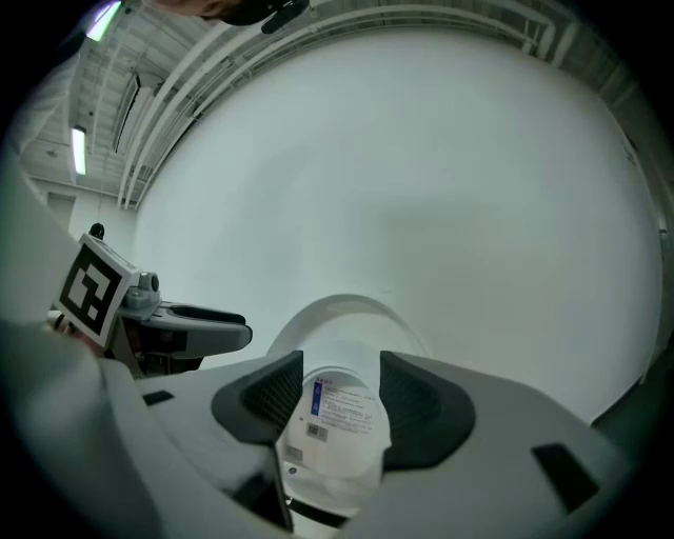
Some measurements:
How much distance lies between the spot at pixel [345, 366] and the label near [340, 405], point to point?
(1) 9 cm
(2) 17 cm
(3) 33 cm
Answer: (1)
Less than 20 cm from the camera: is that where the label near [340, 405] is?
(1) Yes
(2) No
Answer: (2)
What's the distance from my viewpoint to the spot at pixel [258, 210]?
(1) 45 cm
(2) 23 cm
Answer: (1)
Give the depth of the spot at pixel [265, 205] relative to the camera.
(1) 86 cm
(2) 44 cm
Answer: (2)
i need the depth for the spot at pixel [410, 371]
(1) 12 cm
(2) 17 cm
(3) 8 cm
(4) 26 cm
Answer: (3)
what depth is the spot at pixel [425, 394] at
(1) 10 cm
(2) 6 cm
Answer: (2)
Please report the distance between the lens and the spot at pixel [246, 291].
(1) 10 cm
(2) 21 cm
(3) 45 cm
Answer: (3)
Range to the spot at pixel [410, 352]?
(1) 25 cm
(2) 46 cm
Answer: (1)
